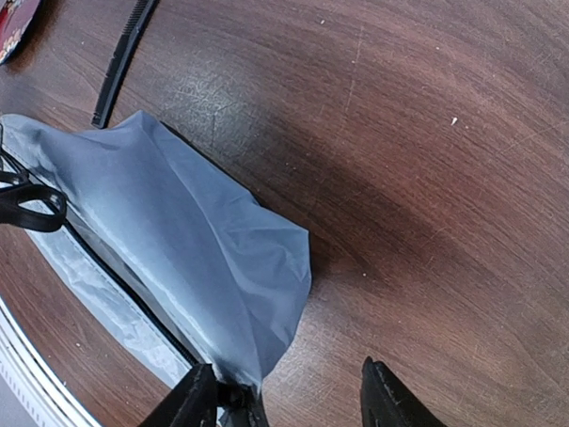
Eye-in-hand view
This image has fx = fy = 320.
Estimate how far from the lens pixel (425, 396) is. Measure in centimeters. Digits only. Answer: 16.9
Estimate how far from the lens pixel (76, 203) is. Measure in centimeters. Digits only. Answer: 11.2
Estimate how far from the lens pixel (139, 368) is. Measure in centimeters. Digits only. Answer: 22.0
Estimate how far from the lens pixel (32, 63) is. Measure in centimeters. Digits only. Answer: 26.6
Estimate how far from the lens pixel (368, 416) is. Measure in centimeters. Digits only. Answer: 8.7
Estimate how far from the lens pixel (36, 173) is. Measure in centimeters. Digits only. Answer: 11.7
